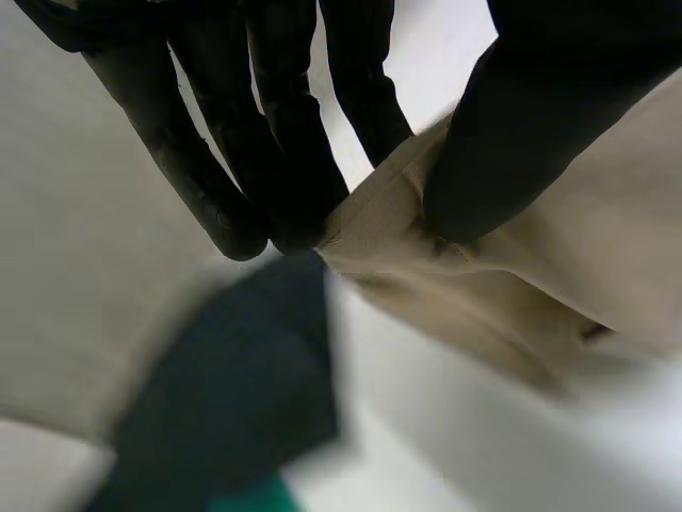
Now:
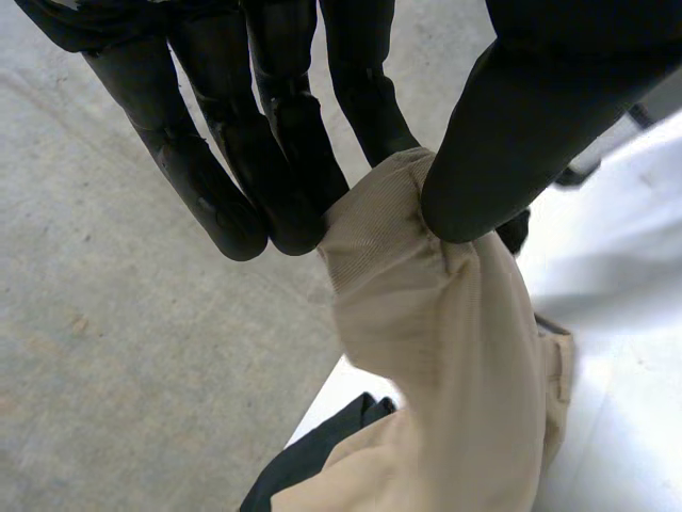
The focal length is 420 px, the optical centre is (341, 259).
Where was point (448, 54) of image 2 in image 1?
out of view
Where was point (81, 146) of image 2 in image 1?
out of view
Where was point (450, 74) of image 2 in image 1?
out of view
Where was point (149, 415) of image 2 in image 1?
[49, 235]
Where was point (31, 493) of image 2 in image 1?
out of view
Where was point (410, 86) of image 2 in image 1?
out of view
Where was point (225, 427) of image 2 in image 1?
[144, 254]
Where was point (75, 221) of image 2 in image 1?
out of view
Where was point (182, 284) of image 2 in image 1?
[78, 76]
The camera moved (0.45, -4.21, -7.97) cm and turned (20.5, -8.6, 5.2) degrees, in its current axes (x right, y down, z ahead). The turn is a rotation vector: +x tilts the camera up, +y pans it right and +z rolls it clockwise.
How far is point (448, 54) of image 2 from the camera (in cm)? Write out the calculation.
Match in image 1: out of view, so can't triangulate
Estimated depth ≈ 103.8 cm
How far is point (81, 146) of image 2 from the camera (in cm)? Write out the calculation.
Match in image 1: out of view, so can't triangulate
Estimated depth ≈ 69.6 cm
